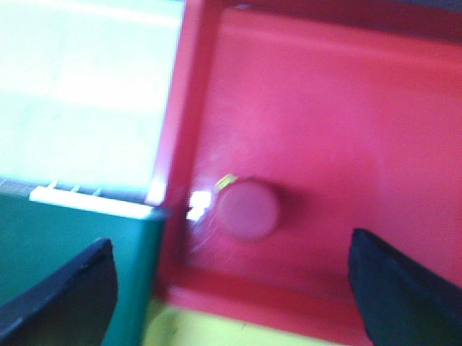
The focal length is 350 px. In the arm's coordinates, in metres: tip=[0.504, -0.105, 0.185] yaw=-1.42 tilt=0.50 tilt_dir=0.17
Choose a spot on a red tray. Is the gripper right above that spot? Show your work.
Red tray: pixel (315, 101)
Going straight down, the gripper lands at: (238, 243)
Error right in the image ≈ 0.062 m
Error up in the image ≈ 0.102 m
Image right, in the arm's axes = (cos(yaw), sin(yaw)) = (cos(-1.42), sin(-1.42)) = (0.150, -0.989)
Image up, in the arm's axes = (-sin(yaw), cos(yaw)) = (0.989, 0.150)
Move = error right × image right + error up × image up = 0.062 × (0.150, -0.989) + 0.102 × (0.989, 0.150) = (0.110, -0.046) m
Target = tip + move = (0.504, -0.105) + (0.110, -0.046) = (0.614, -0.151) m
Length of the move = √(0.110² + (-0.046)²) = 0.119 m
Lined up (within 0.02 m)? 0.119 ≥ 0.02, so no
